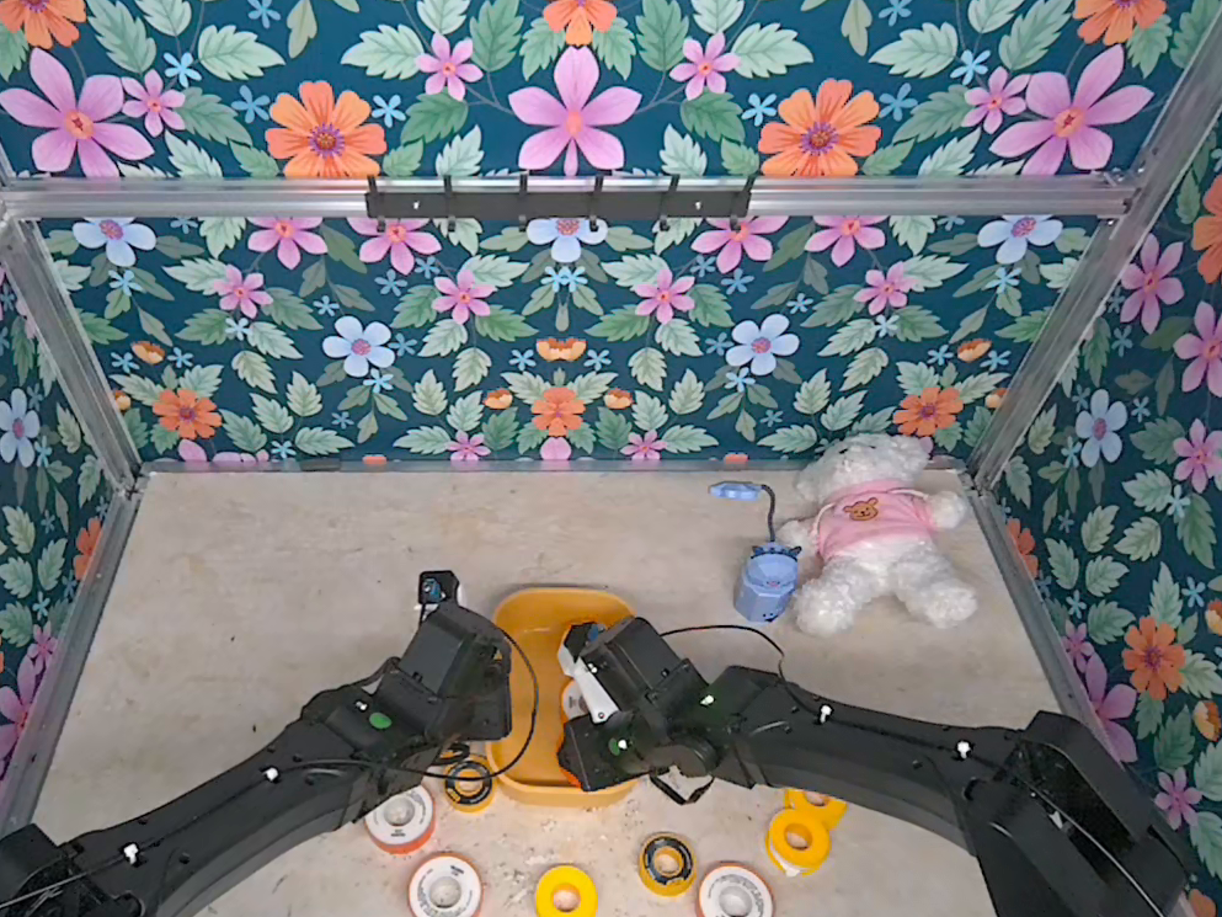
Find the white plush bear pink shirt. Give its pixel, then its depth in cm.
(870, 524), 105.1 cm
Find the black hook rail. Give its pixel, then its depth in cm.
(444, 206), 93.7 cm
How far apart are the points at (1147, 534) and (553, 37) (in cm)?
80.3
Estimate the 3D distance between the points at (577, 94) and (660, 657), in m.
0.559
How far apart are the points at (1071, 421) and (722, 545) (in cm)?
43.8
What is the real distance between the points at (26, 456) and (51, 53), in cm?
42.9
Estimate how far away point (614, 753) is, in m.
0.781
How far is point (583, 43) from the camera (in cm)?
84.6
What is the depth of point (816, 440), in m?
1.239
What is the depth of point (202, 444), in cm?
124.0
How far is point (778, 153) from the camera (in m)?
0.929
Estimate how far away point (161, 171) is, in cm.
93.7
